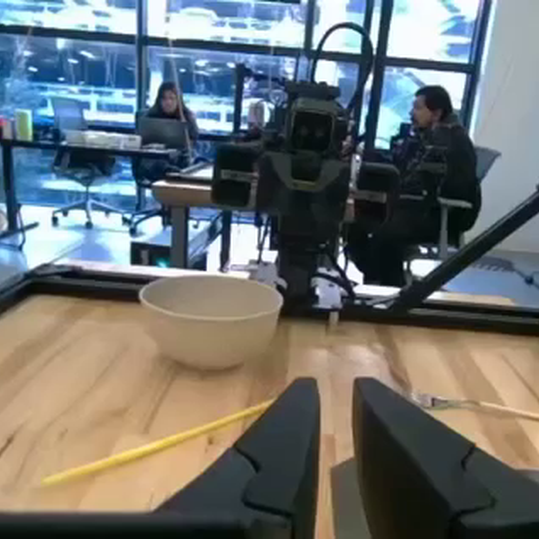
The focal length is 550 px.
The estimated width of the bowl near <219, 336> is 13.1 cm.
Out of the yellow stick and the bowl near <219, 336>, the one further from the camera is the bowl.
The estimated distance from the yellow stick near <158, 446> to the bowl near <219, 336> is 14.1 cm.
